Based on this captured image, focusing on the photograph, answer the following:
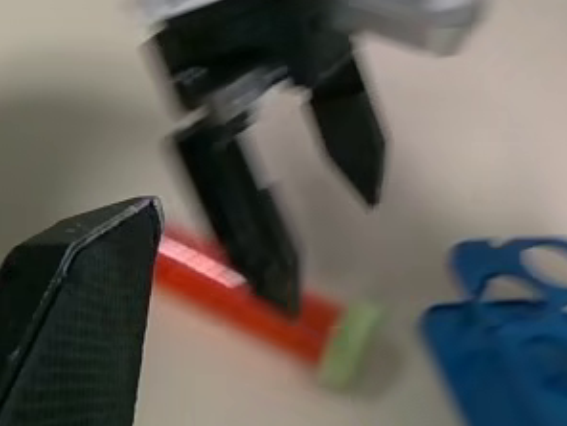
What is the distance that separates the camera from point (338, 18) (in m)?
0.228

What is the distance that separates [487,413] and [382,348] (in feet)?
0.174

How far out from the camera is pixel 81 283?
0.076 meters

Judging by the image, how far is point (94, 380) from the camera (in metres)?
0.078

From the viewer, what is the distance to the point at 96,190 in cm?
34.5

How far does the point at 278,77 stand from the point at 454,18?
2.49 inches

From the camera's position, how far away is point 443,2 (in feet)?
0.656

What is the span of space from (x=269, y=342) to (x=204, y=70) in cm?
11.2

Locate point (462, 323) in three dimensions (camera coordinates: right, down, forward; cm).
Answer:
(7.1, 4.3, 29.9)

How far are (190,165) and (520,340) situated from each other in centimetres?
13.2

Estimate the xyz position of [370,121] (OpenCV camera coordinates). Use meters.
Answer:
(0.035, -0.037, 0.304)

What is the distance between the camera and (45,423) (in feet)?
0.220

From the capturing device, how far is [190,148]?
240mm

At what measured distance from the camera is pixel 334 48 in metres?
0.243

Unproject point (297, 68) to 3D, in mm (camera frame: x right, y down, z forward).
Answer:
(5, -46, 239)

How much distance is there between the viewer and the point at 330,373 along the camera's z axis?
0.275 metres
